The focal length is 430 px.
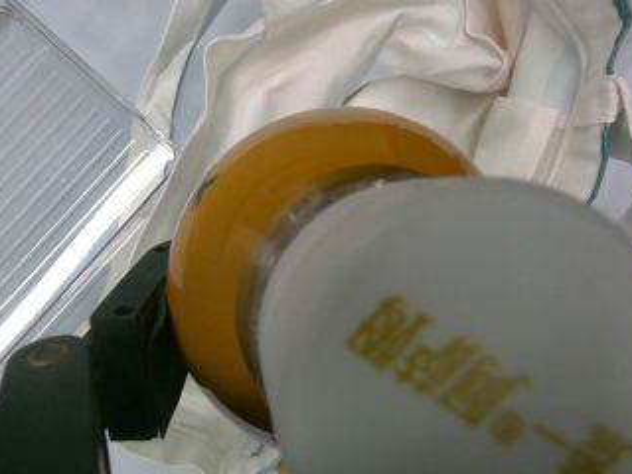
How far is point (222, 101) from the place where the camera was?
0.206 metres

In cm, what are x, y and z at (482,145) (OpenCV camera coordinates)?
(10.6, -5.9, 28.1)

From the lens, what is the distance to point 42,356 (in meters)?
0.073

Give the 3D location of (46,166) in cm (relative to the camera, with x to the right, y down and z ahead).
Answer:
(-16.8, -4.4, 25.5)

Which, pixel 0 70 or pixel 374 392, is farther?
pixel 0 70

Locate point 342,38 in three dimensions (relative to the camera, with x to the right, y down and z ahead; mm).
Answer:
(13, -99, 215)

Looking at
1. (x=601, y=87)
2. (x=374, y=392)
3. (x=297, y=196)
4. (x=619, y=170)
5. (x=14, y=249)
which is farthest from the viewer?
(x=619, y=170)

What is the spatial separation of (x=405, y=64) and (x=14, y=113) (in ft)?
0.782

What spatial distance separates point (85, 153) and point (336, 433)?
0.869 ft

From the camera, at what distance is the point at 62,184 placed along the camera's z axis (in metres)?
0.257

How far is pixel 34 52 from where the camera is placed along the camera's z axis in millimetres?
249

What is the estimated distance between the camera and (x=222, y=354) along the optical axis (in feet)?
0.280

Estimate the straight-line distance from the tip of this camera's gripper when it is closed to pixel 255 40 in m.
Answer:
0.136

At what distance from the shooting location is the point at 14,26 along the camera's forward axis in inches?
9.68

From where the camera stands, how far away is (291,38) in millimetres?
208

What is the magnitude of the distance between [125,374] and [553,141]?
0.259 meters

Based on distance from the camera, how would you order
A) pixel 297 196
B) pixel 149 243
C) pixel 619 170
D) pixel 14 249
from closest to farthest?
pixel 297 196 < pixel 149 243 < pixel 14 249 < pixel 619 170

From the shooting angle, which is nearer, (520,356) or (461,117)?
(520,356)

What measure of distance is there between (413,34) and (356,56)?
0.146 ft

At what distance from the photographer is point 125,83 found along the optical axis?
26.2 cm

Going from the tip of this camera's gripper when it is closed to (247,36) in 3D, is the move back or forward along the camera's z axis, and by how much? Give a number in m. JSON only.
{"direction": "forward", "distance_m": 0.083}

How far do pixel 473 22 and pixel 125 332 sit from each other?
0.280 meters

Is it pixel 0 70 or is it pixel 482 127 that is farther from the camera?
pixel 482 127

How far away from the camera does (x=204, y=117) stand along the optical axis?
0.193 metres

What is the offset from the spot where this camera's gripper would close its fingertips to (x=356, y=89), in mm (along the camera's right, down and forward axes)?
(24, -104, 169)

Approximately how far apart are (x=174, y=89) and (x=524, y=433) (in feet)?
0.884

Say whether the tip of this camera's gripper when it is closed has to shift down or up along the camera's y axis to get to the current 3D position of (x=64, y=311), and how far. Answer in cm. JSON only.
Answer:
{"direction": "down", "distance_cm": 4.0}
